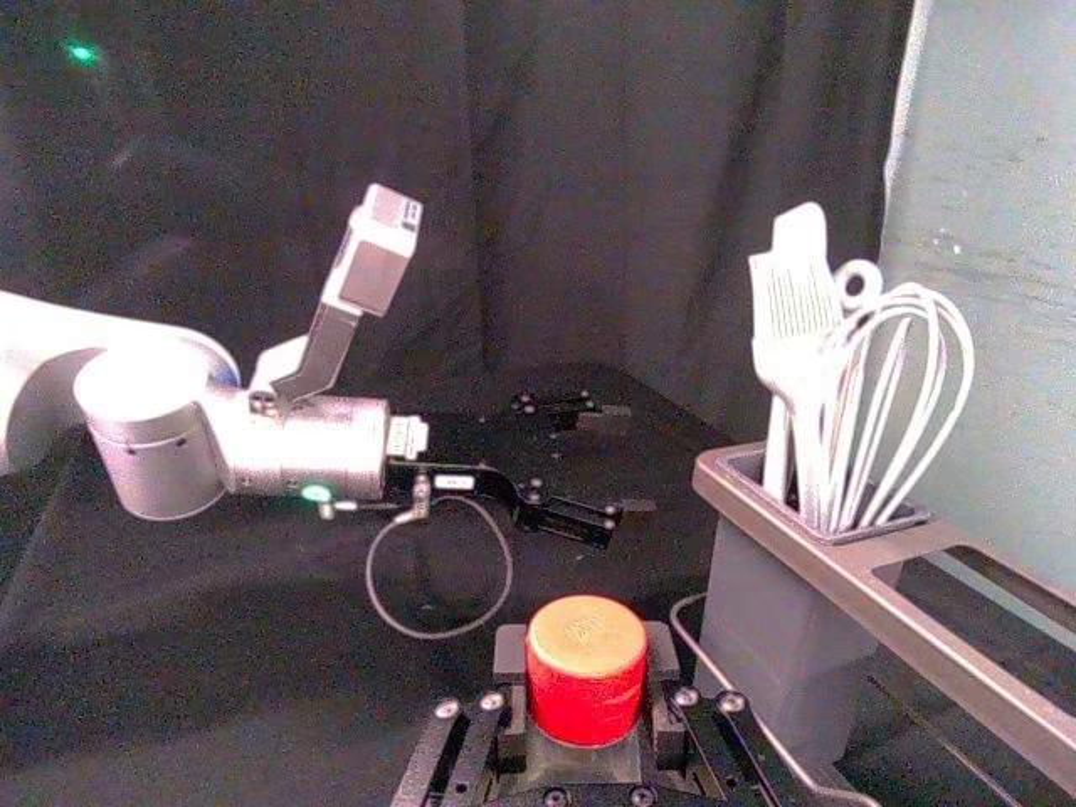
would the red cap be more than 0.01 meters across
yes

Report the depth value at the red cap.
approximately 0.130 meters

